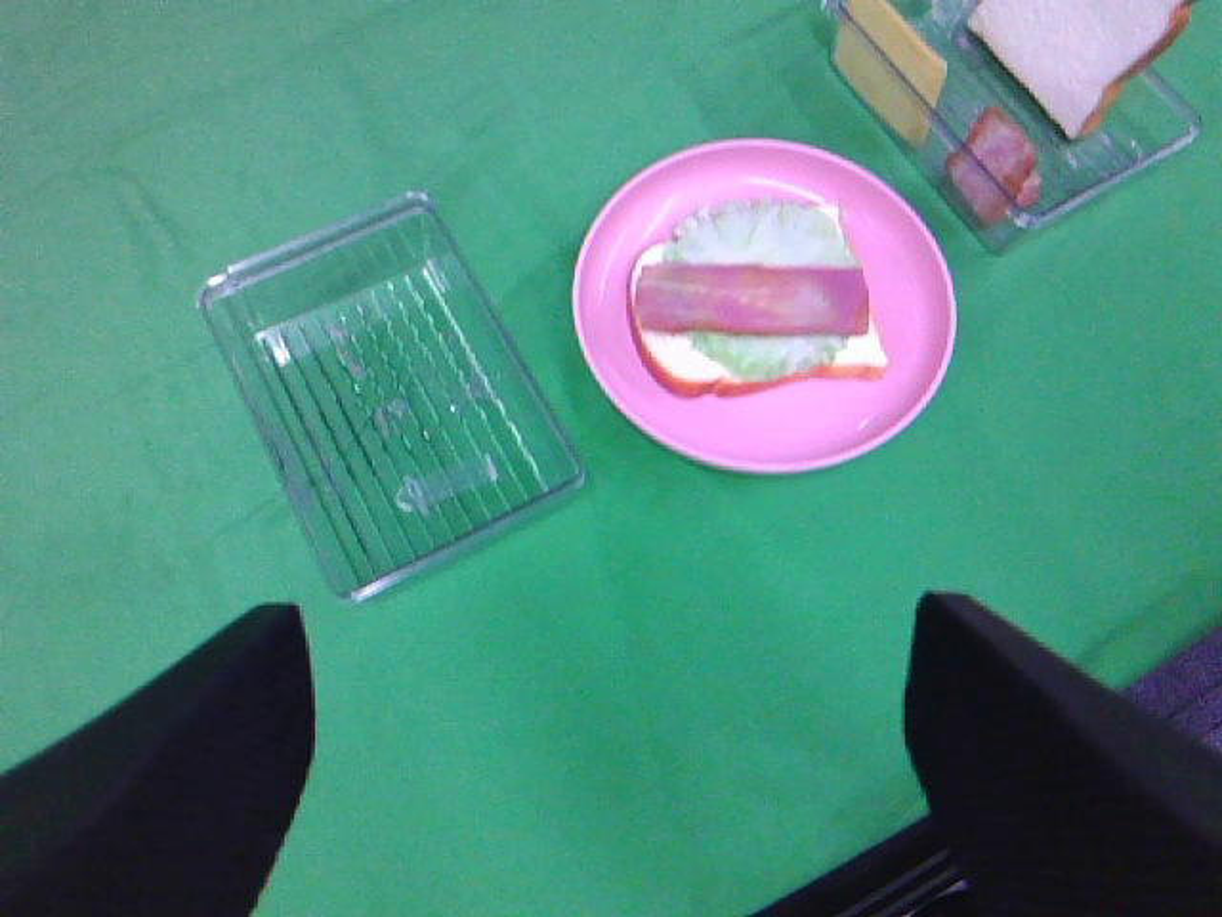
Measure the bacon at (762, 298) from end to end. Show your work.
Actual span ≈ 12.7 cm
Edge pixels: (634, 296), (867, 301)
Apparent span = √((867 - 634)² + (301 - 296)²) = 233 px
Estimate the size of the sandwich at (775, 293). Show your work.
Actual span ≈ 12.9 cm
Edge pixels: (631, 312), (864, 282)
Apparent span = √((864 - 631)² + (312 - 282)²) = 235 px
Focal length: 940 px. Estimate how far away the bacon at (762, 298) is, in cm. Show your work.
Depth = focal length × actual span / apparent span = 940 × 12.7 / 233 = 51.2 cm
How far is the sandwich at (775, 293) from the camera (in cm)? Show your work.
Depth = focal length × actual span / apparent span = 940 × 12.9 / 235 = 51.6 cm
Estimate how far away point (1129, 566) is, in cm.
50.0
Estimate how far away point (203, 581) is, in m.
0.49
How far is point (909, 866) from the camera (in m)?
0.44
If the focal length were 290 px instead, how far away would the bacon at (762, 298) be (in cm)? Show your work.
Depth = focal length × actual span / apparent span = 290 × 12.7 / 233 = 15.8 cm
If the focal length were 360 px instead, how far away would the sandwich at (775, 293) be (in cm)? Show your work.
Depth = focal length × actual span / apparent span = 360 × 12.9 / 235 = 19.8 cm
